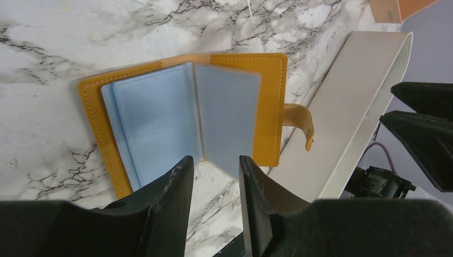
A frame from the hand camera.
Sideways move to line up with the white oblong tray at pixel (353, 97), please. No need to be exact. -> 18 cm to the right
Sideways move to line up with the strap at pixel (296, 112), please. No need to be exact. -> 6 cm to the right
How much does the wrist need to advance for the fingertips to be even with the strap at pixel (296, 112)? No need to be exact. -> 5 cm
